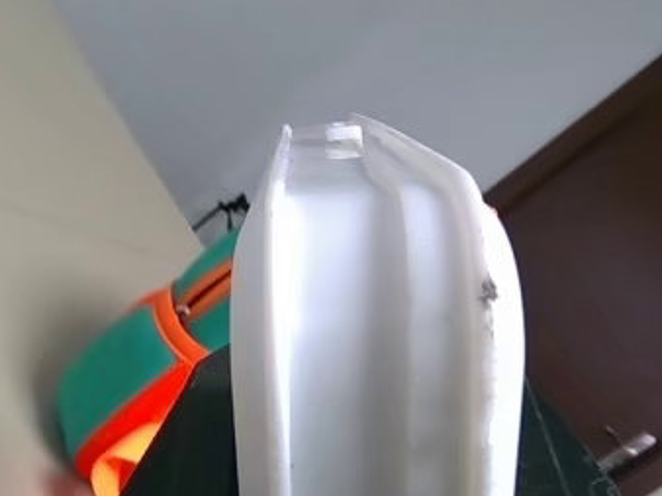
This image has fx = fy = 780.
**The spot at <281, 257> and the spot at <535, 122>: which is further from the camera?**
The spot at <535, 122>

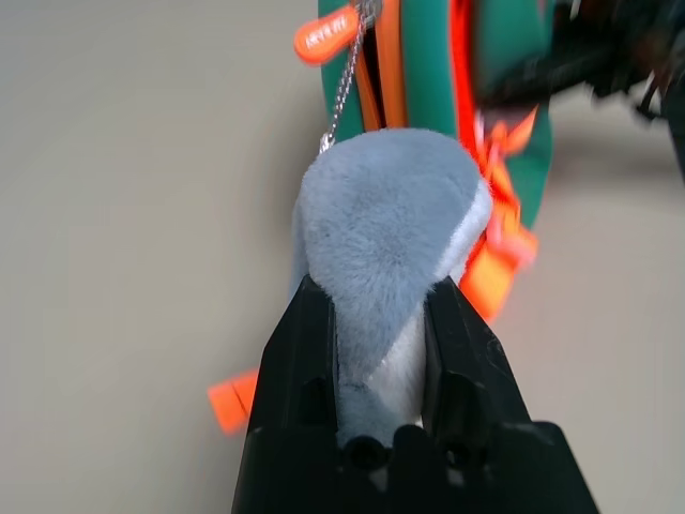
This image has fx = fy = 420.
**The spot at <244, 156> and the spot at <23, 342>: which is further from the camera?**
The spot at <244, 156>

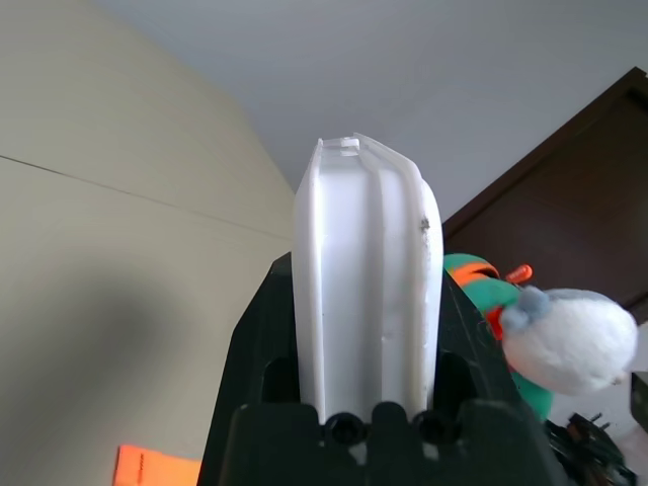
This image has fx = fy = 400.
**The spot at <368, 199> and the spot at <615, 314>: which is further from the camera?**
The spot at <615, 314>

